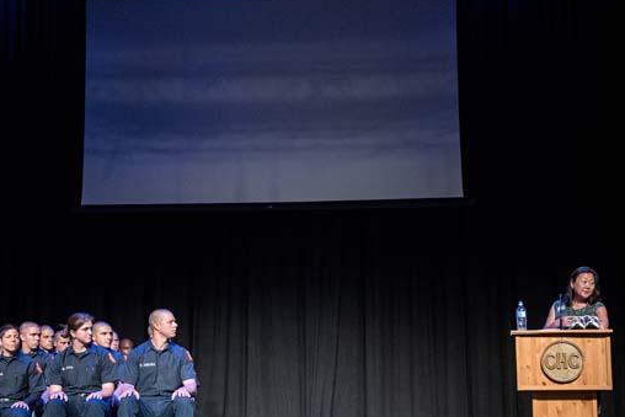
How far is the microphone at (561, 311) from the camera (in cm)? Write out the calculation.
Opposite edges: (560, 294), (560, 328)
Real size across the line of sight ≈ 21.7 cm
Size in pixels = 328 - 294 = 34 px
Focal length ≈ 830 px
Depth = focal length × real size / size in pixels = 830 × 21.7 / 34 = 529.7 cm
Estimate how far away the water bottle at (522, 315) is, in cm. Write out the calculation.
Opposite edges: (520, 299), (522, 330)
Real size across the line of sight ≈ 19.4 cm
Size in pixels = √((522 - 520)² + (330 - 299)²) = 31 px
Depth = focal length × real size / size in pixels = 830 × 19.4 / 31 = 519.4 cm
